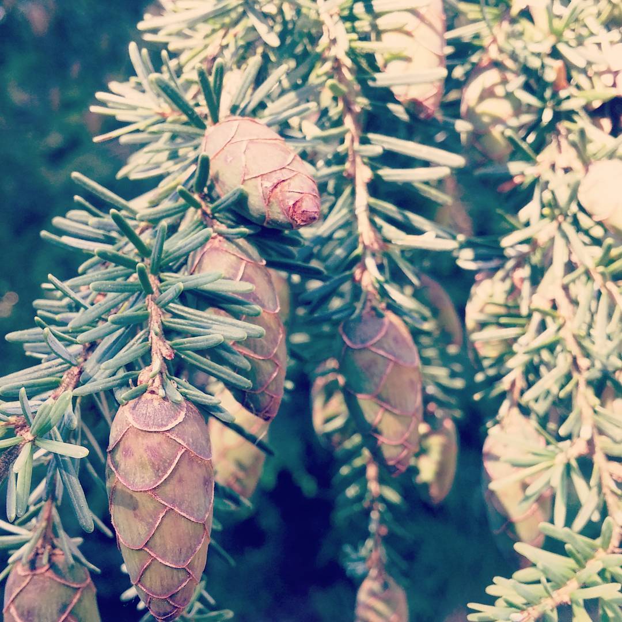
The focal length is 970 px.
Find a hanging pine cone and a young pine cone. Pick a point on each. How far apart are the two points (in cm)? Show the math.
Hanging pine cone: pixel (269, 320), depth ≈ 11.9 cm
Young pine cone: pixel (160, 498), depth ≈ 10.4 cm
Gap in the image plane ≈ 2.2 cm
Depth gap = 11.9 − 10.4 = 1.5 cm
Straight-line distance = √(gap in the image plane² + depth gap²) = √(2.2² + 1.5²) = 2.7 cm
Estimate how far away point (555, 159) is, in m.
0.140
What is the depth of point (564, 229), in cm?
13.7
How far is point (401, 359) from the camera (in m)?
0.132
